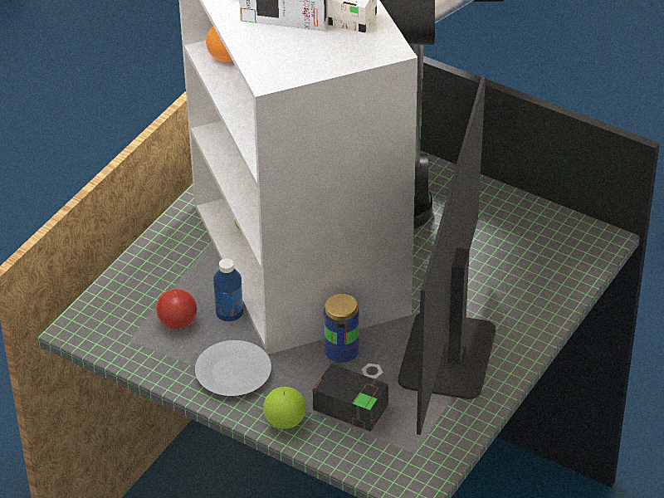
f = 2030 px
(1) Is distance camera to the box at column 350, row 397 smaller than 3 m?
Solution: No.
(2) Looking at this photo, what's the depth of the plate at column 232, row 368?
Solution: 4.11 m.
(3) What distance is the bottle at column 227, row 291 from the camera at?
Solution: 4.15 m.
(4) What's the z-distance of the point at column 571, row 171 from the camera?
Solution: 4.38 m.
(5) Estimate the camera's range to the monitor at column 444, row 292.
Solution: 3.88 m.
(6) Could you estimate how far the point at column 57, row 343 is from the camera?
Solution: 4.17 m.
